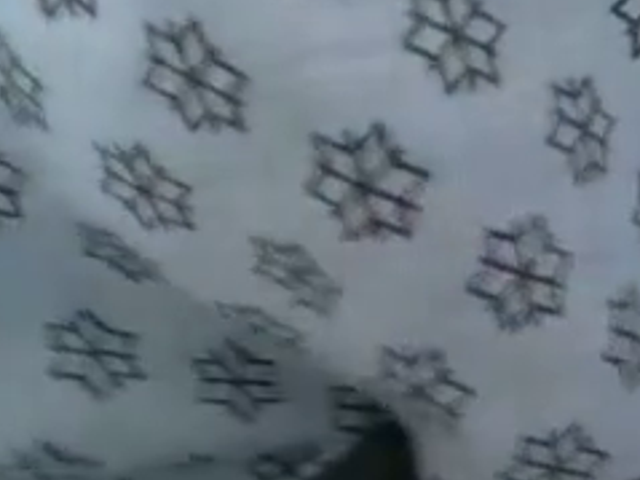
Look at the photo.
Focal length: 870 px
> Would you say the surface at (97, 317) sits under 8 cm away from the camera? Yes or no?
No
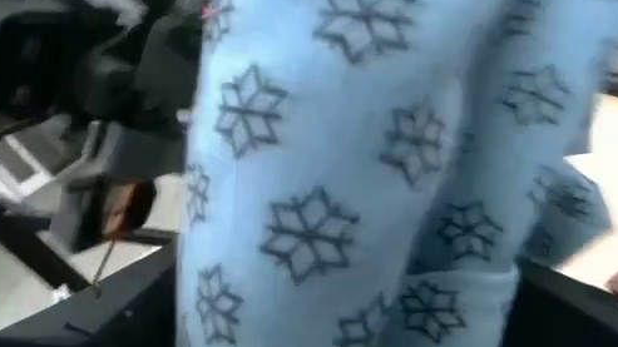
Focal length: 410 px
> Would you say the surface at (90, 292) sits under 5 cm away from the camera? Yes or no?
No
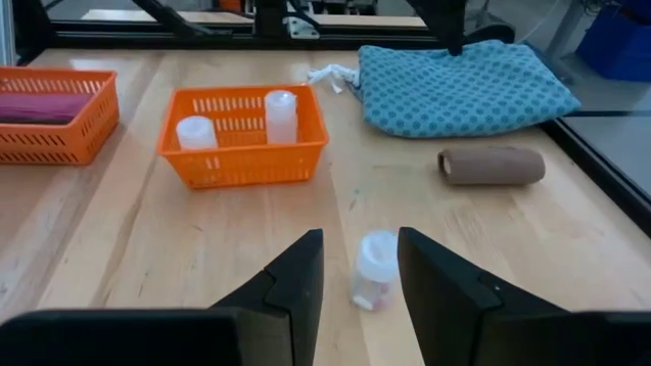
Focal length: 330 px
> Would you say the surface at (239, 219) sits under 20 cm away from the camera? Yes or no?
No
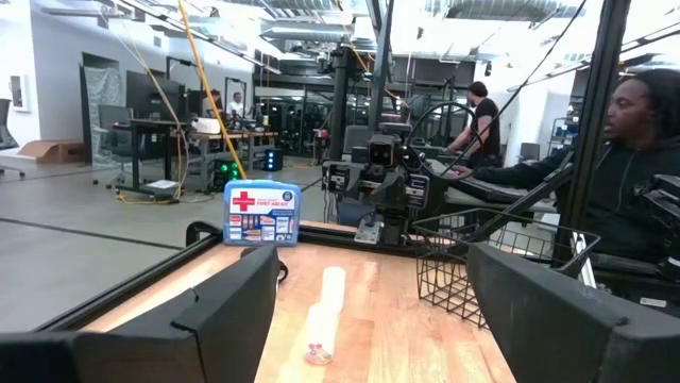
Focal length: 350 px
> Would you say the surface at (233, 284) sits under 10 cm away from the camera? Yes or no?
Yes
